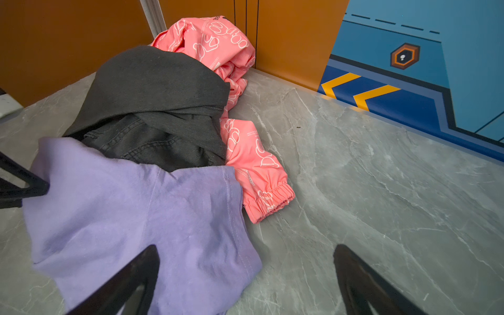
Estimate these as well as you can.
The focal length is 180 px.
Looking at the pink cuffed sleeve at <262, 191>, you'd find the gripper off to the left in this shot.
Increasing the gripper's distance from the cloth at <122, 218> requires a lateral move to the right.
